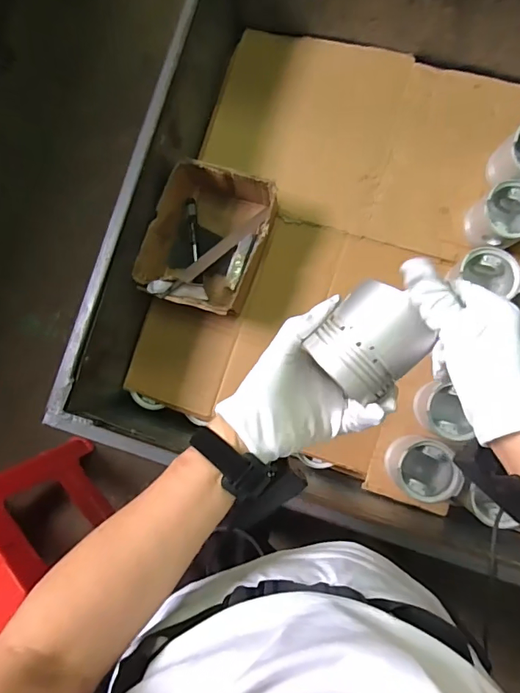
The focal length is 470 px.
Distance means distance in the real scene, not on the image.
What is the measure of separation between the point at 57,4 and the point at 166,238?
1266 millimetres

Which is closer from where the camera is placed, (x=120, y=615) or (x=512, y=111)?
(x=120, y=615)

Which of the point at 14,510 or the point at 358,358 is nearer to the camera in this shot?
the point at 358,358

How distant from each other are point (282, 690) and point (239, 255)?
1.956 feet

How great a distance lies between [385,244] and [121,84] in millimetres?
1438

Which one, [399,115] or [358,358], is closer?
[358,358]

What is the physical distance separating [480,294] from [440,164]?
49.2cm

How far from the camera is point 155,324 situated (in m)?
0.774

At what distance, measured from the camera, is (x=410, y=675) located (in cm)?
27.7

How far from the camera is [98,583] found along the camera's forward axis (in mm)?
321

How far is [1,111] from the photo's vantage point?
56.82 inches

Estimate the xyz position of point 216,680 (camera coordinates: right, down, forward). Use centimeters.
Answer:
(-2.7, 20.9, 29.1)

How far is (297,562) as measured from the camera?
0.410m

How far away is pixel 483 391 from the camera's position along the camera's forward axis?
327 mm

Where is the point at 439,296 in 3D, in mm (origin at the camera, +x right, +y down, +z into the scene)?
(132, -37, 342)

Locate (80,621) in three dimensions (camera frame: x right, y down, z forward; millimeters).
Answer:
(-119, 182, 307)

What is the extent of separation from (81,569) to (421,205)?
687 millimetres

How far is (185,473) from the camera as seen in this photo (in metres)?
0.369

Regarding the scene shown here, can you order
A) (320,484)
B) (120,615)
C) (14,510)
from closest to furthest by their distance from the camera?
(120,615) < (320,484) < (14,510)

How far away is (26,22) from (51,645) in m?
1.750

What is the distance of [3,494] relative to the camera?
95.4 centimetres

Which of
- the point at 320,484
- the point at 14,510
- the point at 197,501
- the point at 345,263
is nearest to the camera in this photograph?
the point at 197,501

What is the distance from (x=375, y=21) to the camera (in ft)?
2.373
